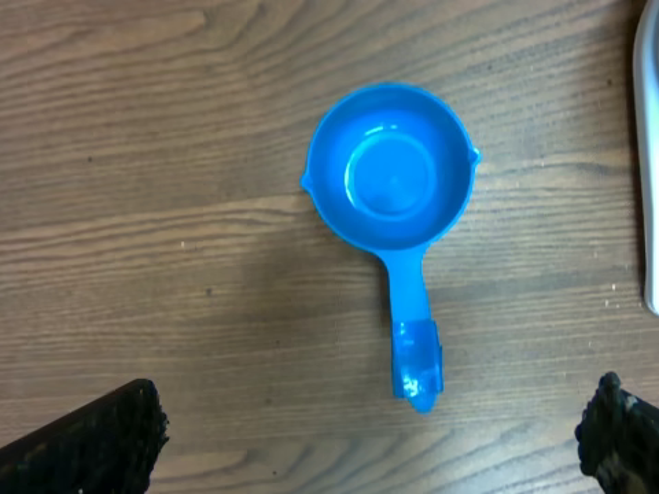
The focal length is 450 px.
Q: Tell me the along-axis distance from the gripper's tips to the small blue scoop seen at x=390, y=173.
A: About 7.6in along the axis.
